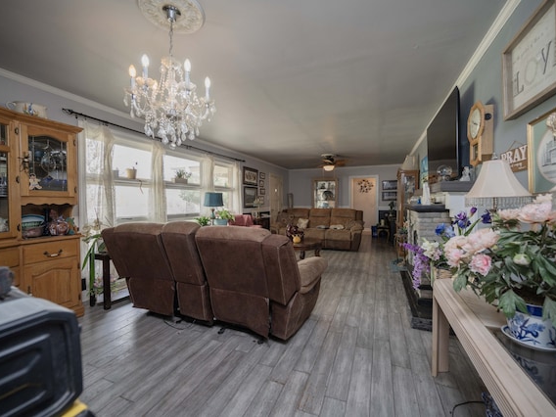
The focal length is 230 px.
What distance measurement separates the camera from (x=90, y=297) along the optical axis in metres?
2.83

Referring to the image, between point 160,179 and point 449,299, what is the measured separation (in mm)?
3997

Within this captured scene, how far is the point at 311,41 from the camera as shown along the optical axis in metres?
1.80

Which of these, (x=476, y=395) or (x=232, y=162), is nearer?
(x=476, y=395)

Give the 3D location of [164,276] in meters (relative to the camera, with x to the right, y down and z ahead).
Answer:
(-1.08, 0.65, 2.30)

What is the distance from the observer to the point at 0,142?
84.2 inches

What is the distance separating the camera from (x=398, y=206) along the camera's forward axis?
17.2 ft

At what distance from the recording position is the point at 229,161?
18.8ft

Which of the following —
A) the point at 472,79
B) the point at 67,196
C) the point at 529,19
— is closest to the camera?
the point at 529,19

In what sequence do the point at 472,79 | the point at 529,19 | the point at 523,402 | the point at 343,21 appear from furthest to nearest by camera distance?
the point at 472,79 > the point at 343,21 > the point at 529,19 > the point at 523,402

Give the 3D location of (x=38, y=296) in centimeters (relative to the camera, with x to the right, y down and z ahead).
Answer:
(-227, 84, 233)

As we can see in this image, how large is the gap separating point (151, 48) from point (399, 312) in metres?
3.41

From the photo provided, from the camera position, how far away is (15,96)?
2470 millimetres

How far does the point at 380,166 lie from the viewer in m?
7.98

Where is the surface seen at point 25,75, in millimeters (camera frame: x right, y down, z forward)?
(-2533, -1338, 2464)

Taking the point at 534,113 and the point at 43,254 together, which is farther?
the point at 43,254

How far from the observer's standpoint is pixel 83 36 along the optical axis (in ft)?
5.98

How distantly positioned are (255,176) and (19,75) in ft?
15.9

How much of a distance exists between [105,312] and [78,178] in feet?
5.34

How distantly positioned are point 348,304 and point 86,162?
144 inches

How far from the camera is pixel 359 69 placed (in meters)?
2.17

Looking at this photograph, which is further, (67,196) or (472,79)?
(67,196)

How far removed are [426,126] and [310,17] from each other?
3166mm
